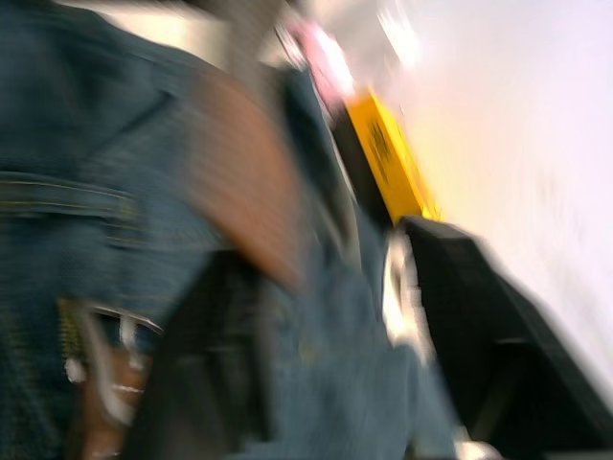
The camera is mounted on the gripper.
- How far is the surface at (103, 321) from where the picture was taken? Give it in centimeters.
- 12.7 cm
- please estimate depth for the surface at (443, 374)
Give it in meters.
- 0.074 m
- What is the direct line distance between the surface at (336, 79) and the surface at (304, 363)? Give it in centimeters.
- 44.1 cm
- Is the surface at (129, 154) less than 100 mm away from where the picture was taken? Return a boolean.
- false
